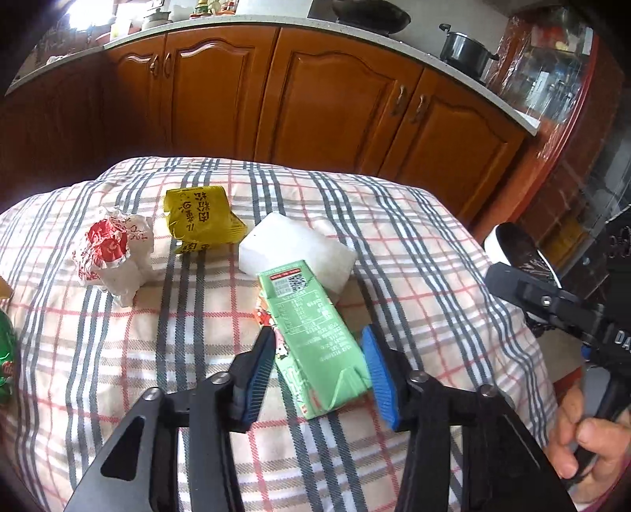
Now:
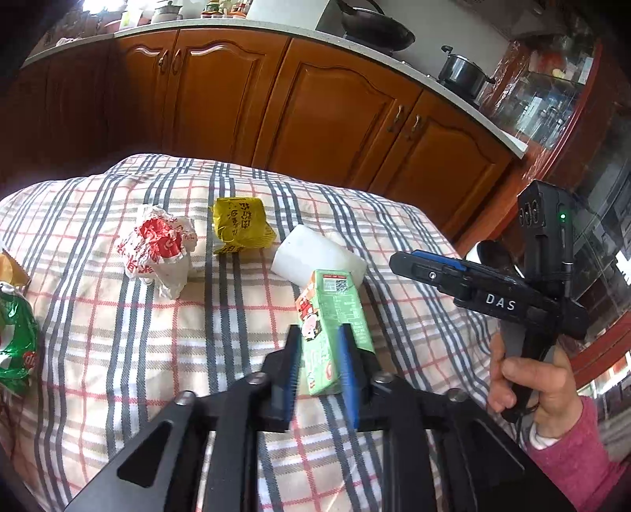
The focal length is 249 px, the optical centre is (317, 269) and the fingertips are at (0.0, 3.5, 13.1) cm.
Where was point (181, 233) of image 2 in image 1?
[128, 233]
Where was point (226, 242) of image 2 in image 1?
[180, 239]
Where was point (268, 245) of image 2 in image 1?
[237, 239]
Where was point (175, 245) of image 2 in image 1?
[118, 248]
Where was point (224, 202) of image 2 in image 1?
[175, 193]
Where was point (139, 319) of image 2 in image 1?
[98, 329]
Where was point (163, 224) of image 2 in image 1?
[111, 225]
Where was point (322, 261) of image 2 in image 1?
[293, 255]
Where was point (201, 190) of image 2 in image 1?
[172, 186]
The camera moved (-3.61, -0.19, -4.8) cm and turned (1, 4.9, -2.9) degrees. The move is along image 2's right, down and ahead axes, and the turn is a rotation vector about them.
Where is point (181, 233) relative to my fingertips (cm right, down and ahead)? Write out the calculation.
In image 1: (128, 233)
Lens distortion: too large to triangulate
Estimated depth ≈ 17.3 cm
Right of the camera ≈ -10.7 cm
Down from the camera ≈ -2.8 cm
From the fingertips = (right, down, depth) - fingertips = (-10.7, -2.8, 17.3) - (0.0, 3.5, 13.1) = (-10.7, -6.3, 4.2) cm
Between the fingers? no
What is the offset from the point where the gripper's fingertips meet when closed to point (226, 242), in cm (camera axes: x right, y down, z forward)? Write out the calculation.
In image 1: (180, 239)
Lens distortion: too large to triangulate
Estimated depth ≈ 20.4 cm
Right of the camera ≈ -7.9 cm
Down from the camera ≈ -2.3 cm
From the fingertips = (right, down, depth) - fingertips = (-7.9, -2.3, 20.4) - (0.0, 3.5, 13.1) = (-7.9, -5.8, 7.3) cm
Between the fingers? no
